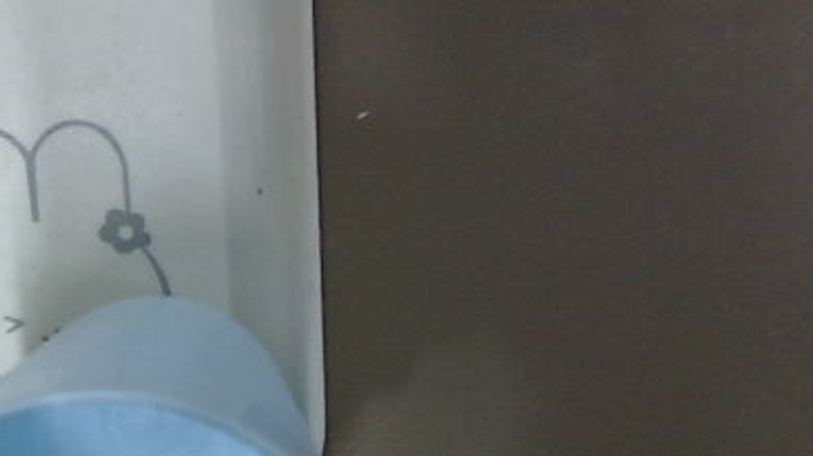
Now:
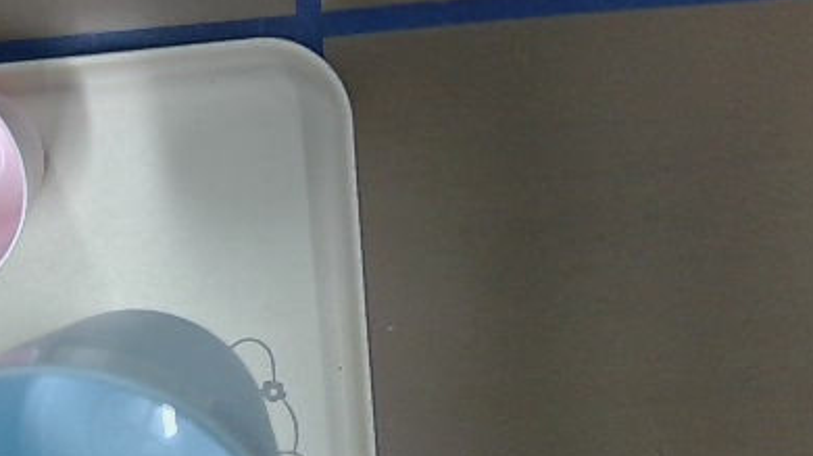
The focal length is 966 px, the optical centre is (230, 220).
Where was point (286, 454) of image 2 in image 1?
[148, 360]
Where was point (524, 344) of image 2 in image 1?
[621, 162]
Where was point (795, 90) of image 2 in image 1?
out of view
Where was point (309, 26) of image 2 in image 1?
out of view
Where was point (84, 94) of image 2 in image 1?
out of view
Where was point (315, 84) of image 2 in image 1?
out of view
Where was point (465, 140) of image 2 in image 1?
out of view
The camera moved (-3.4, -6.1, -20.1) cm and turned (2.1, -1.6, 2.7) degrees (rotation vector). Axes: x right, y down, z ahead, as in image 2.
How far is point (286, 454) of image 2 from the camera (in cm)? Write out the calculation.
Match in image 1: (148, 360)
Lens distortion: small
With the camera's turn undone = (148, 360) rotated by (-2.1, 1.6, -2.7) degrees = (182, 399)
Disparity in x = 182 - 286 = -104 px
Pixels from centre = 182 - 230 = -48 px
Depth = (focal length * move right - pixels from centre * move ahead) / disparity = (966 * (-3.4) - (-48) * (-20.1)) / (-104) = (-3284.4 - 964.8) / (-104) = -4249.2 / (-104) = 40.9 cm
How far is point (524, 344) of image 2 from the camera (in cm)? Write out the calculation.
Match in image 1: (621, 162)
Lens distortion: small
With the camera's turn undone = (621, 162) rotated by (-2.1, 1.6, -2.7) degrees = (650, 178)
Disparity in y = 178 - 344 = -166 px
Pixels from centre = 178 - 220 = -42 px
Depth = (focal length * move down - pixels from centre * move ahead) / disparity = (966 * (-6.1) - (-42) * (-20.1)) / (-166) = (-5892.6 - 844.2) / (-166) = -6736.8 / (-166) = 40.6 cm
